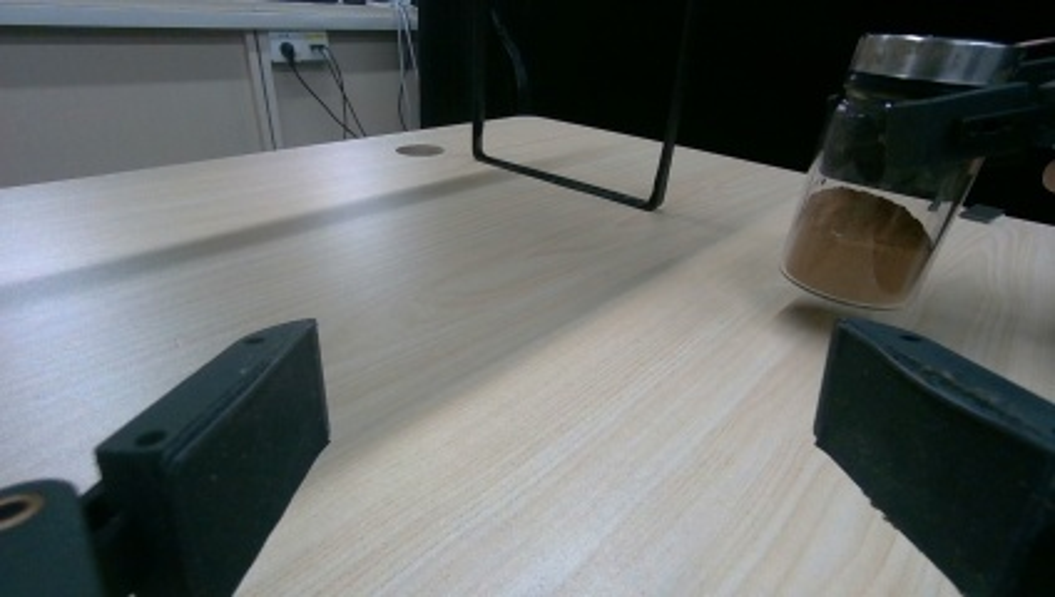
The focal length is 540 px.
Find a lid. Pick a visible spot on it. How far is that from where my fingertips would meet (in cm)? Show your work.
Where the fingertips would meet: at (572, 333), depth ~ 11.4 cm
Lid: at (901, 55), depth ~ 21.7 cm
Ahead = object depth - fingertip depth = 21.7 - 11.4 = 10.3 cm
Right of the fingertips ~ 14.2 cm
Down from the fingertips ~ -10.6 cm
Total distance = sqrt(ahead**2 + right**2 + down**2) = sqrt(10.3**2 + 14.2**2 + (-10.6)**2) = 20.5 cm
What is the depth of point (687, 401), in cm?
21.4
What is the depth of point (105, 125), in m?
1.296
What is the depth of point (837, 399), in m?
0.086
